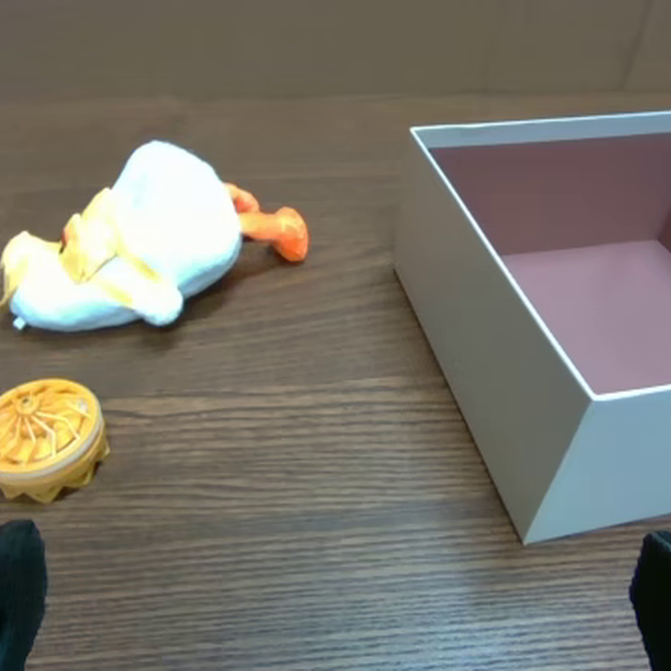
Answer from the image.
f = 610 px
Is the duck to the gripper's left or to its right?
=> left
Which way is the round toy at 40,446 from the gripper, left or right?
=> left
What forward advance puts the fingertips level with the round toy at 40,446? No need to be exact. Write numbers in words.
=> thirteen centimetres
